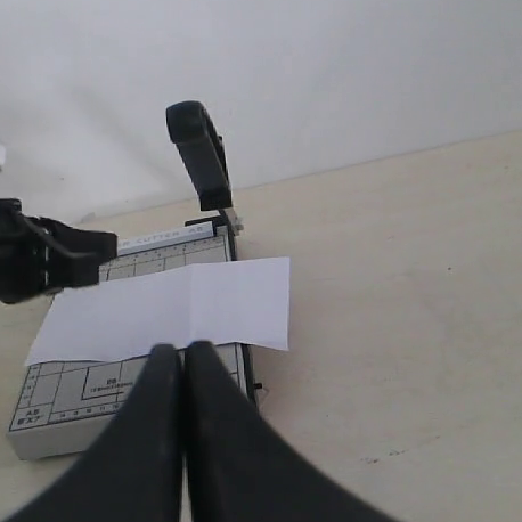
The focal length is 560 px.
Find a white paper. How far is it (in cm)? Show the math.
Location: (223, 302)
Endpoints: (46, 319), (288, 303)
Span in the image = sqrt((288 - 46)^2 + (319 - 303)^2) = 243 px
True span: about 21.7 cm
Depth = focal length * true span / span in the image = 560 * 21.7 / 243 = 50.0 cm
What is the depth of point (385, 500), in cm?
33.5
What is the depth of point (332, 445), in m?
0.373
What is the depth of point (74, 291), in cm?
53.4
